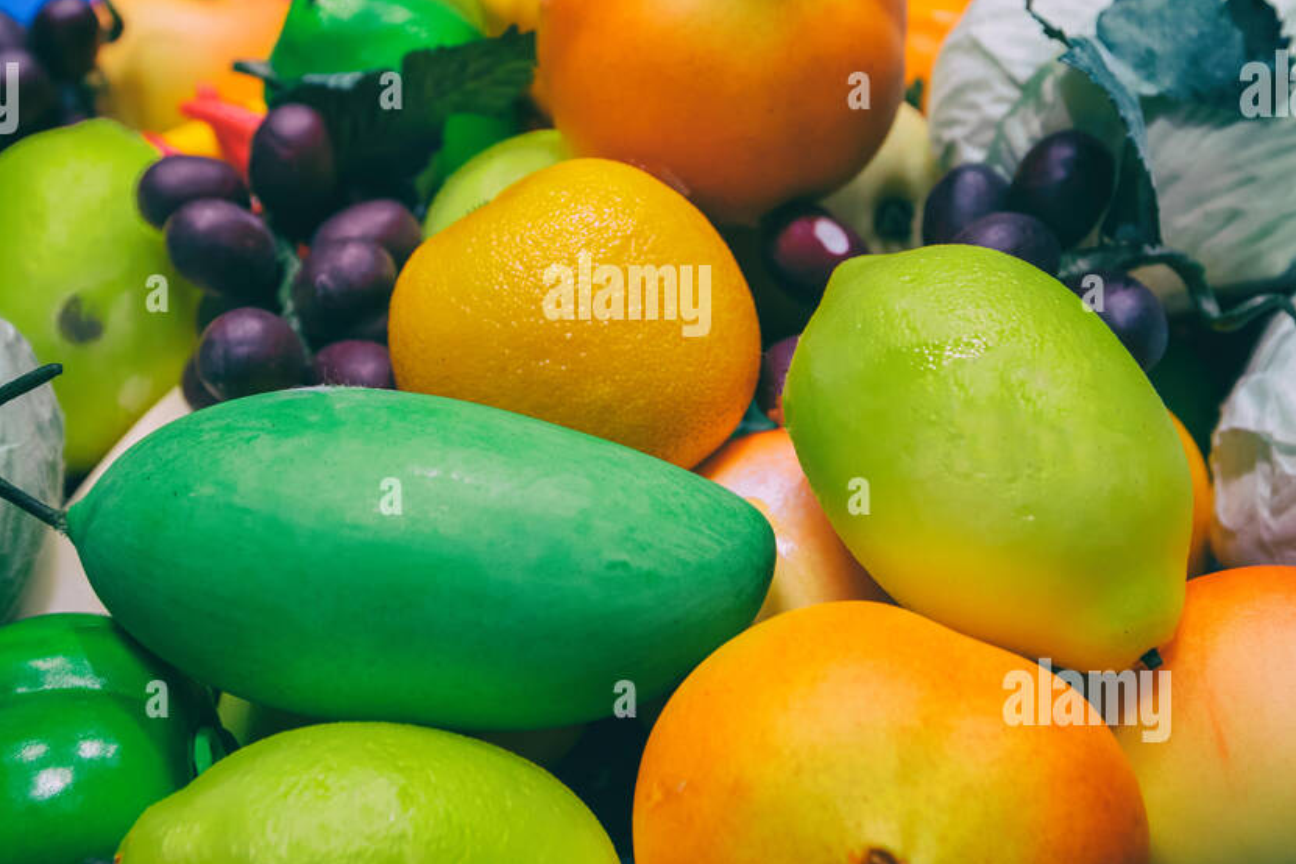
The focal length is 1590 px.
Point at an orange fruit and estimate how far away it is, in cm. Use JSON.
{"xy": [881, 808], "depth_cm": 27.0}
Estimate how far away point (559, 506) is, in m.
0.296
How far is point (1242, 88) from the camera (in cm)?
38.0
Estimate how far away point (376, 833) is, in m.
0.268
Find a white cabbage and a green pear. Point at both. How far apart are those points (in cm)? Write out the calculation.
White cabbage: pixel (1201, 147), depth ≈ 38.3 cm
Green pear: pixel (78, 275), depth ≈ 39.8 cm
Gap in the image plane ≈ 27.7 cm
Depth gap = 39.8 - 38.3 = 1.5 cm
Straight-line distance = sqrt(gap in the image plane^2 + depth gap^2) = sqrt(27.7^2 + 1.5^2) = 27.7 cm
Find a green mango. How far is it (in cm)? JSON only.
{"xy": [418, 559], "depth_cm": 29.0}
